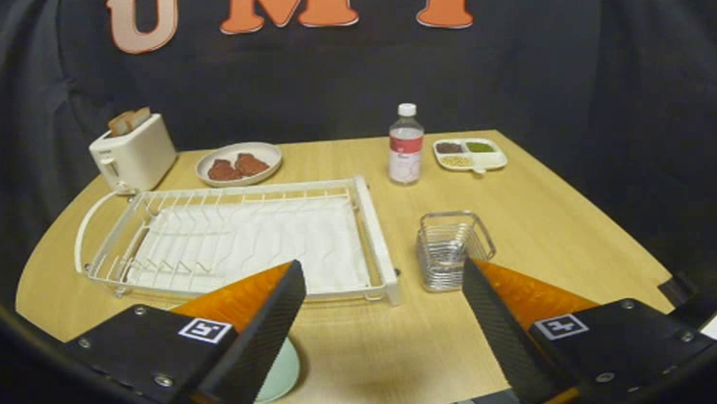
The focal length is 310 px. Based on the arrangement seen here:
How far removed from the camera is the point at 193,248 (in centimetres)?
45.2

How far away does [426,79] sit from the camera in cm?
79.2

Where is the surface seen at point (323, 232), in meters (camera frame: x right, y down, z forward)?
(-0.053, 0.054, 0.478)

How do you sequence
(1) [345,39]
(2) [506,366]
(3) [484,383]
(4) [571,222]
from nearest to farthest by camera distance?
(2) [506,366], (3) [484,383], (4) [571,222], (1) [345,39]

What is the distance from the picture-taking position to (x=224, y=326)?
0.084 metres

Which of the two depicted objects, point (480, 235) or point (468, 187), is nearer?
point (480, 235)

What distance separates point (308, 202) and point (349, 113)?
1.385 feet

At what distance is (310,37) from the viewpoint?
2.276ft

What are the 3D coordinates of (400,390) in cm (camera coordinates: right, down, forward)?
(3.8, 22.2, 26.4)

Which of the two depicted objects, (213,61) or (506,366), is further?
(213,61)

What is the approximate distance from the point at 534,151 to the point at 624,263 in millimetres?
681

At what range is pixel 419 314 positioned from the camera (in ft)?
1.127

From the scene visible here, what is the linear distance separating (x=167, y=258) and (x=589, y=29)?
1228 mm

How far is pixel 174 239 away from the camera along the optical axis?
0.466m

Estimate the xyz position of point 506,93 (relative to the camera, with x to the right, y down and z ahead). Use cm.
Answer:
(45.1, -36.4, 82.4)

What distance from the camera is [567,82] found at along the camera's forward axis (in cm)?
75.5

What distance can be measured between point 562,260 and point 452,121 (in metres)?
0.627

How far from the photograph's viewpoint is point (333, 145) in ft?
2.517

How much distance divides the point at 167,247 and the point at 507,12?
102.2cm

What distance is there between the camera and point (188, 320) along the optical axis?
0.275ft

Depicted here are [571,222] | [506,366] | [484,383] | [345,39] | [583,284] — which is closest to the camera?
[506,366]

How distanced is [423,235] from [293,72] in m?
0.637
